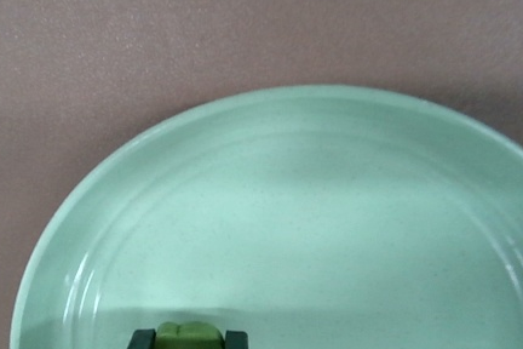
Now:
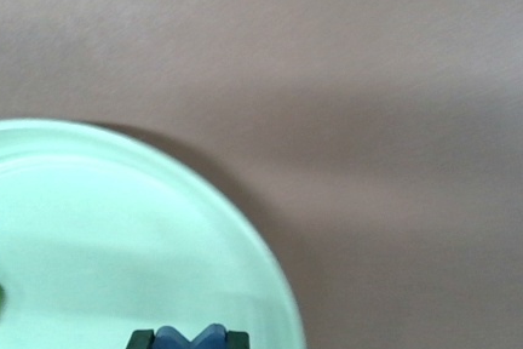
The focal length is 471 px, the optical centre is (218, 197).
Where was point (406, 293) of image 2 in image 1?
out of view
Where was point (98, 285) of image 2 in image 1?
[322, 301]
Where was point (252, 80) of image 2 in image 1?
[502, 11]
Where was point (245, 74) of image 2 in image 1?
[492, 5]
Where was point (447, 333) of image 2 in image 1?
out of view
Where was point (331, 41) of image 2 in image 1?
out of view
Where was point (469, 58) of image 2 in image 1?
out of view
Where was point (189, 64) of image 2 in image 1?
[420, 5]
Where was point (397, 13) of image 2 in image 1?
out of view
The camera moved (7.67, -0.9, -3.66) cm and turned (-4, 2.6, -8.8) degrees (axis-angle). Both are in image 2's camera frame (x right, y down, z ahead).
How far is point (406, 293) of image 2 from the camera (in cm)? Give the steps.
In image 1: out of view, so can't triangulate
Depth by eye ≈ 19.8 cm
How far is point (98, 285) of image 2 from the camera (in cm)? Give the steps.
In image 1: (322, 301)
Lens distortion: small
With the camera's turn undone = (322, 301) rotated by (4, -2.6, 8.8) degrees = (284, 279)
Parallax in x = 284 - 98 = 186 px
Pixels from centre = 284 - 218 = 66 px
Depth = (focal length · move right - pixels from centre · move ahead) / parallax = (471 · 7.67 - 66 · (-3.66)) / 186 = (3612.57 - (-241.56)) / 186 = 3854.13 / 186 = 20.7 cm
